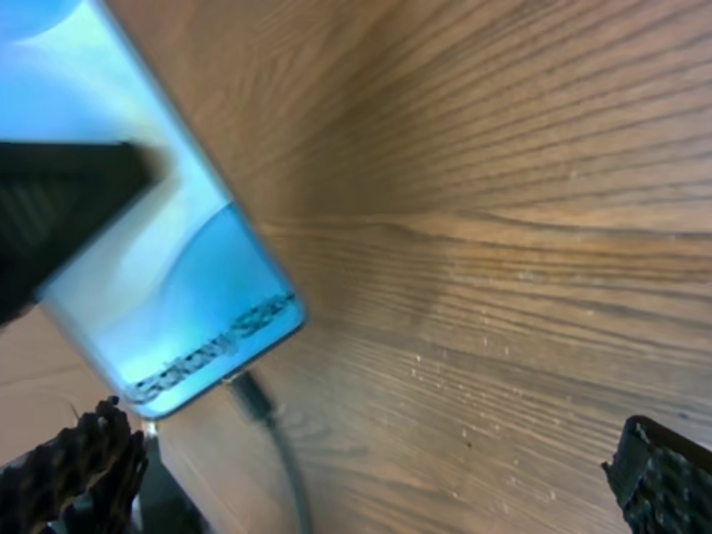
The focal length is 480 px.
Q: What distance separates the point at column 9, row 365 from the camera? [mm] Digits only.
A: 774
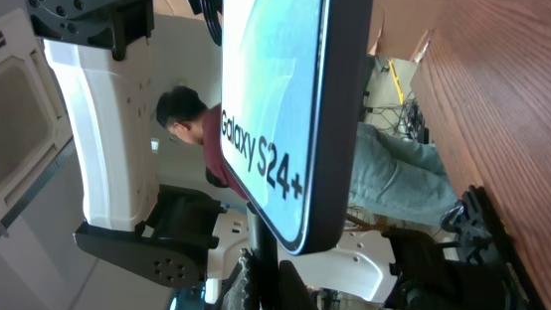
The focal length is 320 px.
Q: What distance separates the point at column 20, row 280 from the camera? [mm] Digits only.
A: 2911
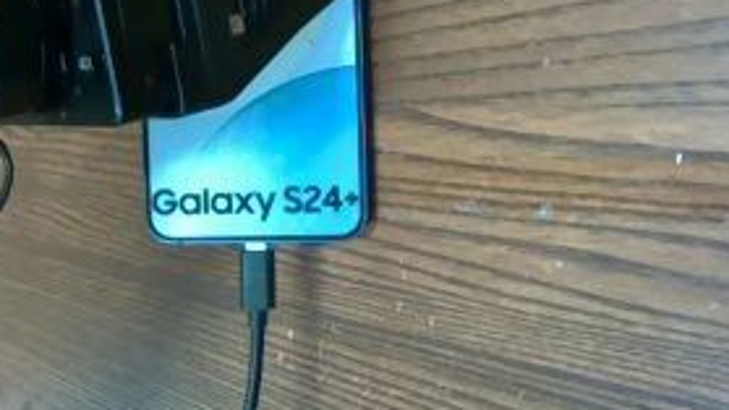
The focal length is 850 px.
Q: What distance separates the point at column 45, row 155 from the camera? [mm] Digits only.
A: 424
